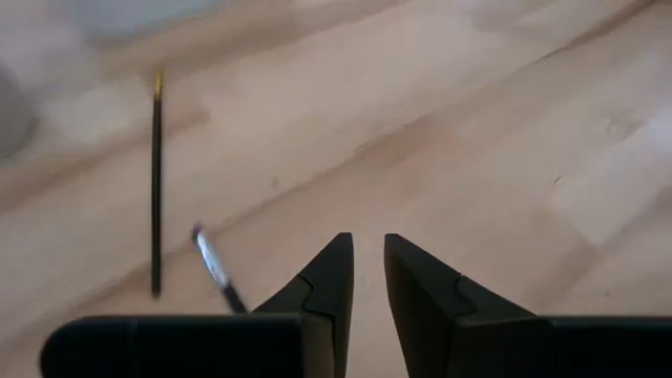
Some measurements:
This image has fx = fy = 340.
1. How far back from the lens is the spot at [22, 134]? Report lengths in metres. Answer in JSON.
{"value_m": 0.197}
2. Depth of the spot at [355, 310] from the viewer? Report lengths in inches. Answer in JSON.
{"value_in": 7.0}
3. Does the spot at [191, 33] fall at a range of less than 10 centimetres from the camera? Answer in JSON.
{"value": false}
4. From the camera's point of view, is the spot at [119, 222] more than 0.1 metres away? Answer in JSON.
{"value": true}
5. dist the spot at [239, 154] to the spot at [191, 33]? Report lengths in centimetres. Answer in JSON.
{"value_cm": 12.0}
